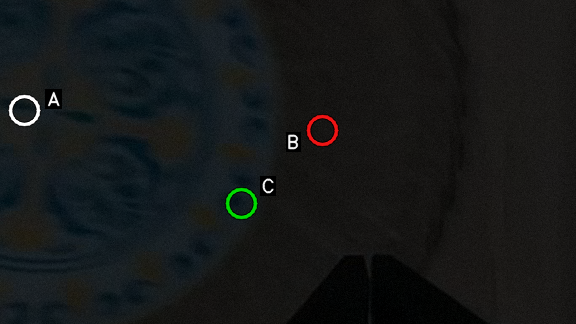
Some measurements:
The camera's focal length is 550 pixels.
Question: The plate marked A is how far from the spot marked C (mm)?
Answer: 108

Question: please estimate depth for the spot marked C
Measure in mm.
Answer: 276

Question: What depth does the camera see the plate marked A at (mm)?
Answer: 253

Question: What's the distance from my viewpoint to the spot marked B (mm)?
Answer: 300

